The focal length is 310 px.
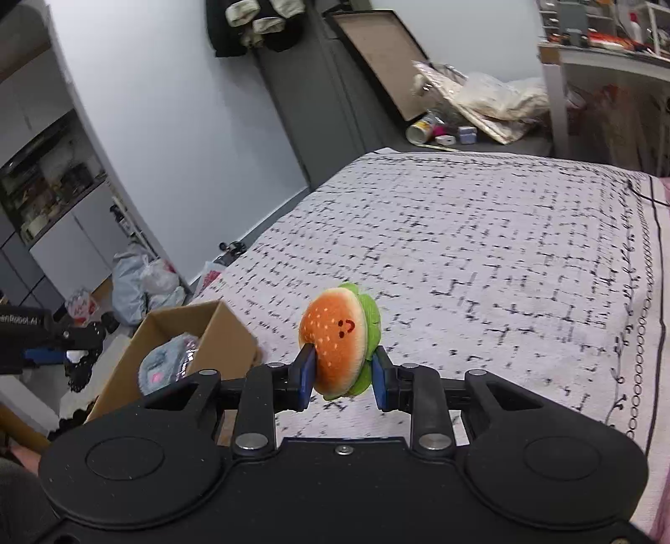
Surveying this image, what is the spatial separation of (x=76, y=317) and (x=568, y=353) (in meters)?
2.631

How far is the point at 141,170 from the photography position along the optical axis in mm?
1114

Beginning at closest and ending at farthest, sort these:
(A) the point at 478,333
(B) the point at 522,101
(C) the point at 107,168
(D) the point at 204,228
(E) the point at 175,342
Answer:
(A) the point at 478,333 → (E) the point at 175,342 → (B) the point at 522,101 → (C) the point at 107,168 → (D) the point at 204,228

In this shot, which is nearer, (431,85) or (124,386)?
(124,386)

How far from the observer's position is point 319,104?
135.9 centimetres

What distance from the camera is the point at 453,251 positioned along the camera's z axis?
0.390 metres

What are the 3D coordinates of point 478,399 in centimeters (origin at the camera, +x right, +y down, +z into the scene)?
(3.6, 3.3, 7.5)

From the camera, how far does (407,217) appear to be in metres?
0.491

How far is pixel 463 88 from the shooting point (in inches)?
27.30

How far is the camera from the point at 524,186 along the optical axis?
1.430ft

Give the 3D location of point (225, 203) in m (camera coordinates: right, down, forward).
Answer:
(-0.598, -0.366, 1.474)

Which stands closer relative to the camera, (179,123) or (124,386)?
(124,386)

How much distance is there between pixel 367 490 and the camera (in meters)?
0.044

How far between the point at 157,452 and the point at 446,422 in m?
0.063

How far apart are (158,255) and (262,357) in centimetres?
132.3

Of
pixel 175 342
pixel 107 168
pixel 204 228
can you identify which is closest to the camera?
pixel 175 342

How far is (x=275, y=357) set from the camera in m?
0.372

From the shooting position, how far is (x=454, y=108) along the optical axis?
708 mm

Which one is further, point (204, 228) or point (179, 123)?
point (204, 228)

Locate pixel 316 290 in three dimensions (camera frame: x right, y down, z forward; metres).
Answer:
(-0.038, 0.020, 0.428)

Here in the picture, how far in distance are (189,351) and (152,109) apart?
4.229 feet

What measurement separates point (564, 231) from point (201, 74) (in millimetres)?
1575

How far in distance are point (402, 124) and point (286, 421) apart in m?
0.817
